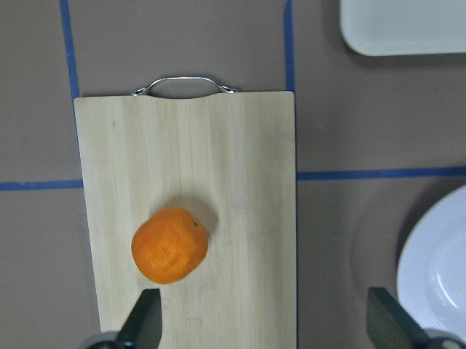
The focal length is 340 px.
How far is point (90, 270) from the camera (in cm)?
41.6
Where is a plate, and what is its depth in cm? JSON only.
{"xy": [431, 283], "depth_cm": 38.8}
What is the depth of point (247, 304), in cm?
40.1
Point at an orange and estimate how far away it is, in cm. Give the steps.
Pixel: (170, 243)
Endpoints: (140, 270), (198, 221)
Size in the image = √((198 - 140)² + (270 - 221)²) = 76 px
True size ≈ 7.4 cm
Distance from the camera = focal length × true size / size in the image = 340 × 7.4 / 76 = 33.1 cm
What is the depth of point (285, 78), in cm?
36.3
